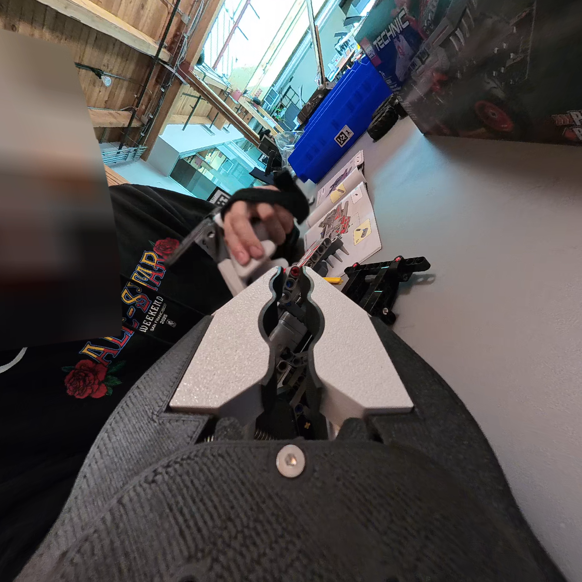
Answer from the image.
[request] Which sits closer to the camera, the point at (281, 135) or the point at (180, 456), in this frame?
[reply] point at (180, 456)
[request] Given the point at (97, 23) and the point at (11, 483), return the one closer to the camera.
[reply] point at (11, 483)
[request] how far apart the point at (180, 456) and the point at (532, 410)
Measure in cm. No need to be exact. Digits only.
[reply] 13
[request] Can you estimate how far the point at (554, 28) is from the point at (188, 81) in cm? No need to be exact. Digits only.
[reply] 600
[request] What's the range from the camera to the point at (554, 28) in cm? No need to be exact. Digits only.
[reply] 11
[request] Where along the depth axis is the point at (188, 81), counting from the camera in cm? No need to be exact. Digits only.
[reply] 443
